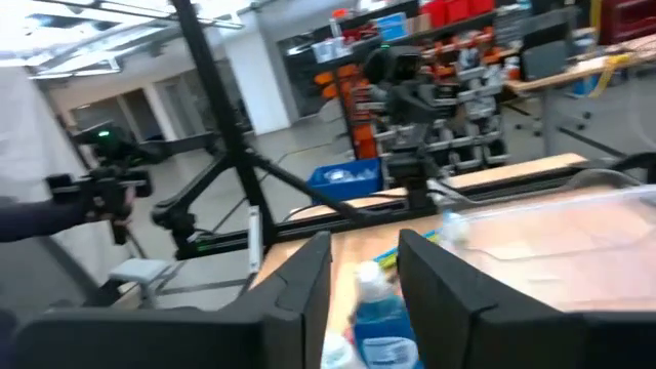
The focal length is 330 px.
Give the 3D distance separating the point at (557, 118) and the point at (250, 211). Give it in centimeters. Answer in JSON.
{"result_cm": 258.6}
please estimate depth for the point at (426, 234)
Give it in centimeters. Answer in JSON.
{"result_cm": 62.1}
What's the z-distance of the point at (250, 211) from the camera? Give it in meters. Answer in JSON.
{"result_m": 0.766}
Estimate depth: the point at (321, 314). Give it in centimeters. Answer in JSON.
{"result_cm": 7.9}
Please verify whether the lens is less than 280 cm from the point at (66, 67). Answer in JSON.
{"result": false}
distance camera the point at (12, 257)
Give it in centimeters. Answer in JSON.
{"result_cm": 103.9}
